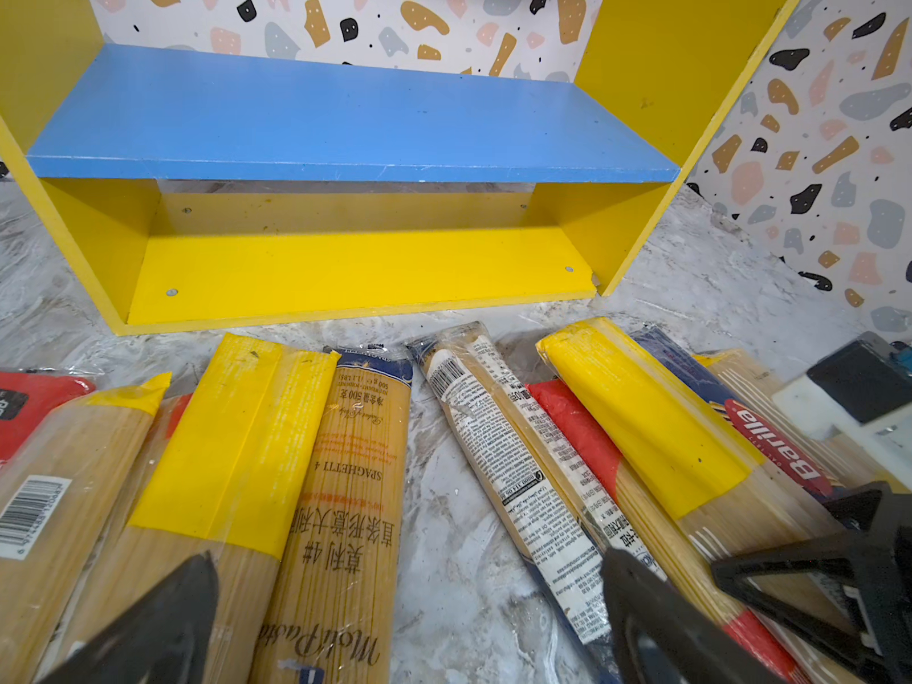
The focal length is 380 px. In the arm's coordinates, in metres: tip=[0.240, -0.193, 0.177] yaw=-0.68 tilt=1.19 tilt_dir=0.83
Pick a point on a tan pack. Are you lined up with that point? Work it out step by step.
Tan pack: pixel (345, 503)
Spot straight below the gripper: (367, 655)
Offset right in the image ≈ -0.018 m
Offset up in the image ≈ 0.073 m
Image right, in the arm's axes = (cos(yaw), sin(yaw)) = (cos(-0.68), sin(-0.68)) = (0.778, -0.629)
Image up, in the arm's axes = (-sin(yaw), cos(yaw)) = (0.629, 0.778)
Move = offset right * image right + offset up * image up = -0.018 * (0.778, -0.629) + 0.073 * (0.629, 0.778) = (0.032, 0.068) m
Goal = tip + move = (0.240, -0.193) + (0.032, 0.068) = (0.272, -0.125) m
Distance to move = sqrt(0.032^2 + 0.068^2) = 0.075 m
Lined up (within 0.02 m)? 0.075 >= 0.02, so no
